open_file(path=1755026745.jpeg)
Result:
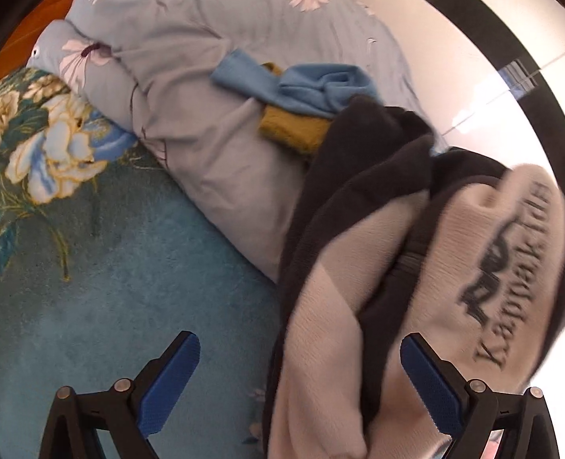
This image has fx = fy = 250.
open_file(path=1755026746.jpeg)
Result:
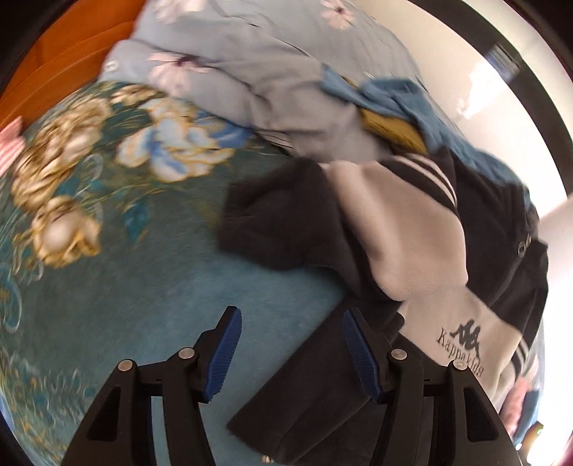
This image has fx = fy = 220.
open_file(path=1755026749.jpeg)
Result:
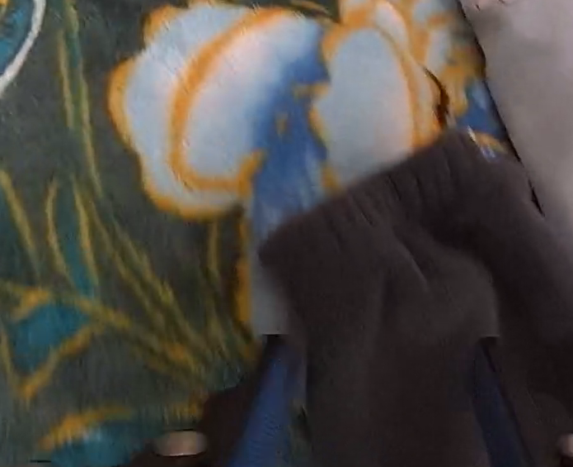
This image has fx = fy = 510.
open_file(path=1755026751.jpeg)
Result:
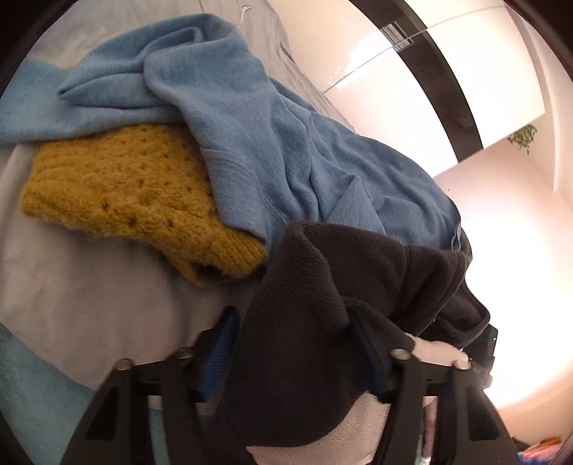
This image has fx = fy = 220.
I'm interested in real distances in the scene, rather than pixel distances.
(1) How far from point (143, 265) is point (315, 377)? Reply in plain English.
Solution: Estimated: 105 millimetres.
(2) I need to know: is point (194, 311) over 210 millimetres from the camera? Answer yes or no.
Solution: no
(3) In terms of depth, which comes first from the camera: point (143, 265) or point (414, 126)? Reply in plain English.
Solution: That's point (143, 265).
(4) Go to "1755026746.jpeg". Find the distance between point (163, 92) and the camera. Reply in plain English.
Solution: Approximately 251 millimetres.
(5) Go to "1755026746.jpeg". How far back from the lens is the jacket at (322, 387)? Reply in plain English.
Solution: 175 millimetres.
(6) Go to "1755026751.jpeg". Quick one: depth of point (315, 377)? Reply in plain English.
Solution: 85 millimetres.
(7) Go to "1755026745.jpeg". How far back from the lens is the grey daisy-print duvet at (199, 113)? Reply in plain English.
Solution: 206 millimetres, roughly.
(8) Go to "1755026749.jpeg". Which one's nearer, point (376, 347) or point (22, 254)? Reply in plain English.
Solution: Point (22, 254).
